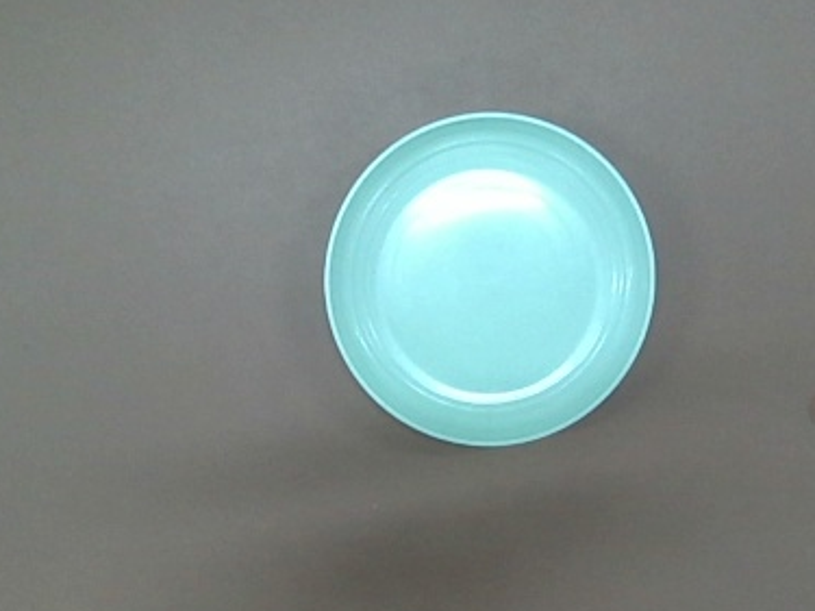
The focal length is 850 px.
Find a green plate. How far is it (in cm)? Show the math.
Pixel: (492, 279)
Edge pixels: (489, 114), (489, 446)
Size in the image = 446 − 114 = 332 px
Physical size ≈ 19.7 cm
Depth = focal length × physical size / size in the image = 850 × 19.7 / 332 = 50.4 cm
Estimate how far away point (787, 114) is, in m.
0.509
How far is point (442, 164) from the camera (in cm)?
50.3
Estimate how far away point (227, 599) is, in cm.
55.9
